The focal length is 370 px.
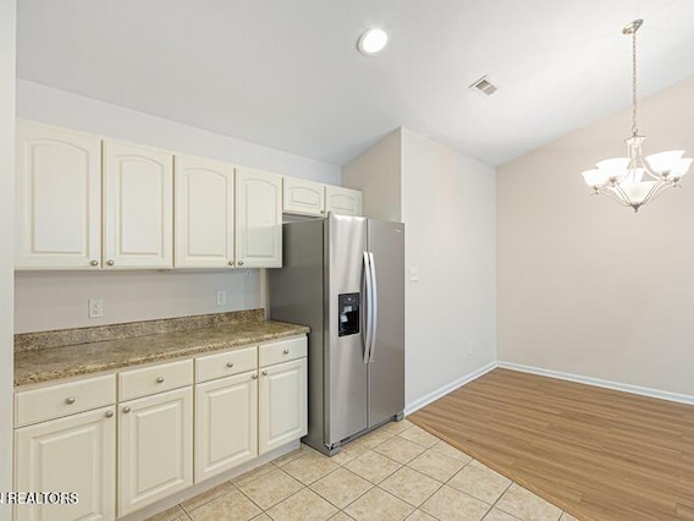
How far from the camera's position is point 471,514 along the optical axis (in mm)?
2052

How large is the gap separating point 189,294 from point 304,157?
1667 mm

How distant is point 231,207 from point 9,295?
1350mm

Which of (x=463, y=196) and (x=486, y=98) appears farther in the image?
(x=463, y=196)

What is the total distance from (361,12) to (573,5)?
141cm

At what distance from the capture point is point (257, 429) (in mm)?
2477

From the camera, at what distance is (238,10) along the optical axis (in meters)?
2.01

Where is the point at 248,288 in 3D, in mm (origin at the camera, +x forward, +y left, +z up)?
(3145, 813, -229)

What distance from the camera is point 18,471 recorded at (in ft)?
5.33

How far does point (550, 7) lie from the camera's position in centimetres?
232

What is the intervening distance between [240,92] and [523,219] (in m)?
3.70

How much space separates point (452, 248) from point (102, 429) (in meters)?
3.40

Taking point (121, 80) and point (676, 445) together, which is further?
point (676, 445)

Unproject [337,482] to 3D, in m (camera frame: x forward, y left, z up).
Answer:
(2.38, 0.05, -1.41)

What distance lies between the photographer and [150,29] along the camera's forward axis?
6.62 feet

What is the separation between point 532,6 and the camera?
2.29 metres

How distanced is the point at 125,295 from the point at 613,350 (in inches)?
185

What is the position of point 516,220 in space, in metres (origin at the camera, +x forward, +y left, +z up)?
(4.75, -2.20, 0.51)

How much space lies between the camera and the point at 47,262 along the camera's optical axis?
6.36ft

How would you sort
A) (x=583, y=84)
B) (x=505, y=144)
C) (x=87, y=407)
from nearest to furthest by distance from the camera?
1. (x=87, y=407)
2. (x=583, y=84)
3. (x=505, y=144)

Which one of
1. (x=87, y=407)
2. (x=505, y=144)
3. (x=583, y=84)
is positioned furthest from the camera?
(x=505, y=144)

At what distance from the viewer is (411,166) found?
3.50 metres

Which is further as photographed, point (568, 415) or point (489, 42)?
point (568, 415)
